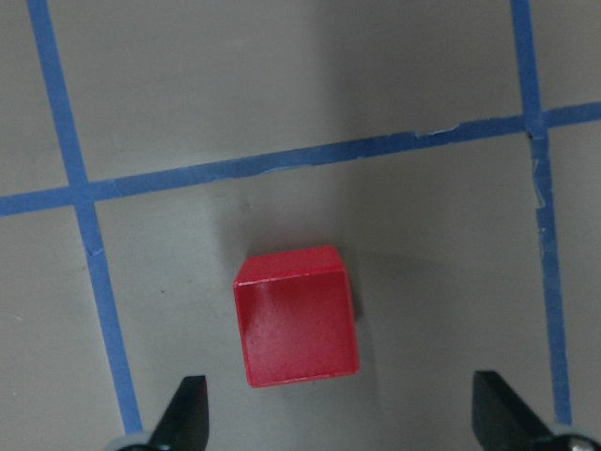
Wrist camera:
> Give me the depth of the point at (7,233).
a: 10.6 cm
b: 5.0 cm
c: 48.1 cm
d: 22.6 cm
d: 22.6 cm
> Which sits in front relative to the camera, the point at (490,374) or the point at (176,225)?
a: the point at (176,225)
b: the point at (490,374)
b: the point at (490,374)
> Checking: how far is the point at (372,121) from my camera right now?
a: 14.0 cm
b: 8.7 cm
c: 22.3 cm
c: 22.3 cm
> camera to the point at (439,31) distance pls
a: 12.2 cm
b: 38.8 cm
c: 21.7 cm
c: 21.7 cm
